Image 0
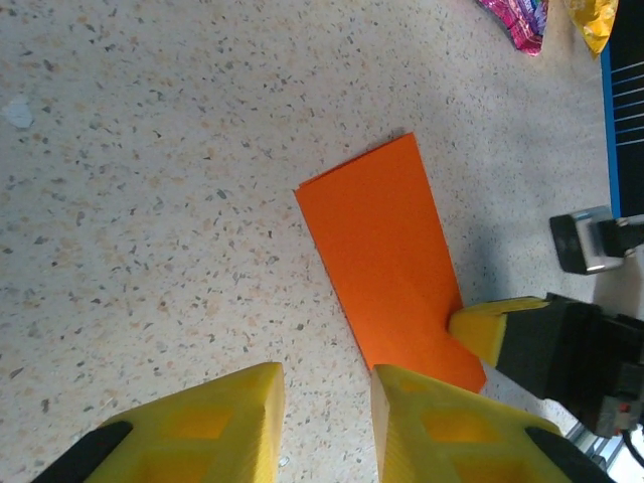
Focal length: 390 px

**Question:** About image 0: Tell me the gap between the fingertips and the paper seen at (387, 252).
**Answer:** 0.149 meters

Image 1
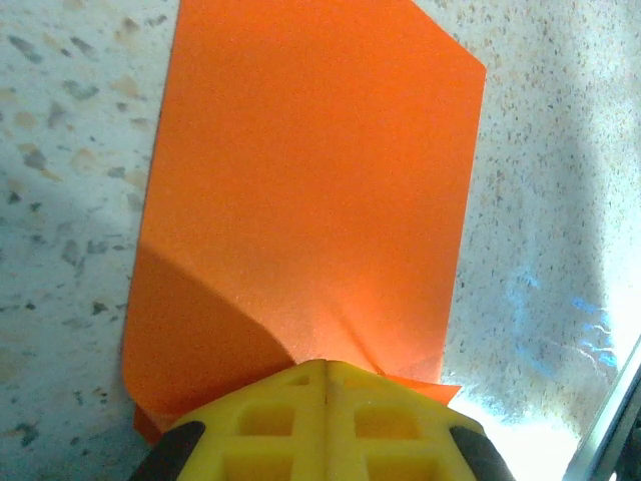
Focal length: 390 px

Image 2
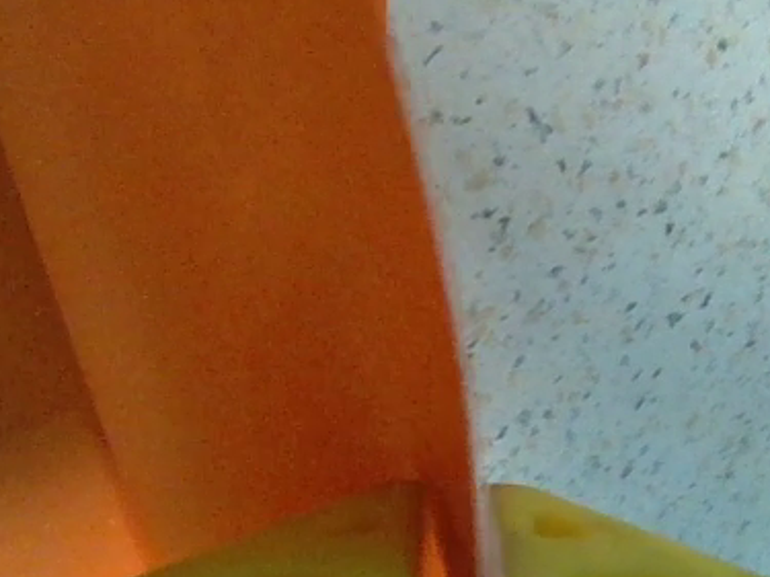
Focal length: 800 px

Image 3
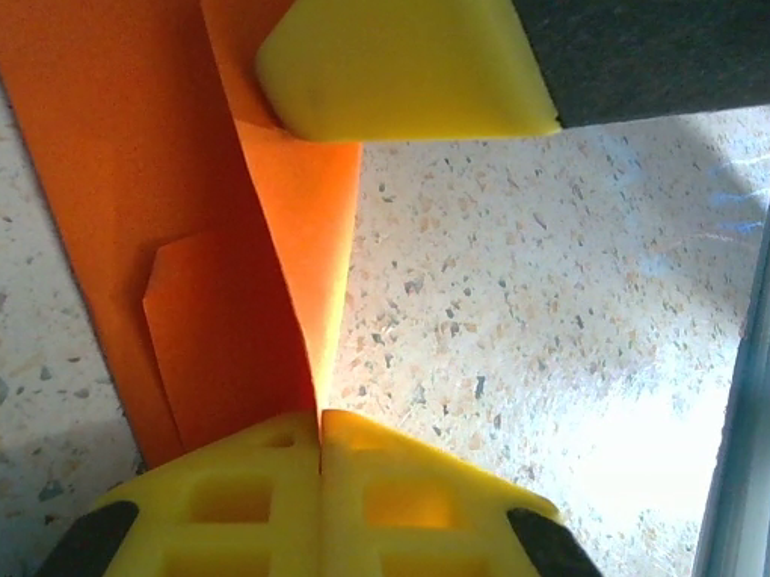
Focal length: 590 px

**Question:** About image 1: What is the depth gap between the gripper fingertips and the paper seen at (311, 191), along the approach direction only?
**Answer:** 0.016 meters

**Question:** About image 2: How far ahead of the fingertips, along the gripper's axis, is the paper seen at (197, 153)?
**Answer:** 0.021 meters

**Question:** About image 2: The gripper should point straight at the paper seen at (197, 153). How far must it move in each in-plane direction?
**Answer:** Left by 0.031 meters; up by 0.038 meters

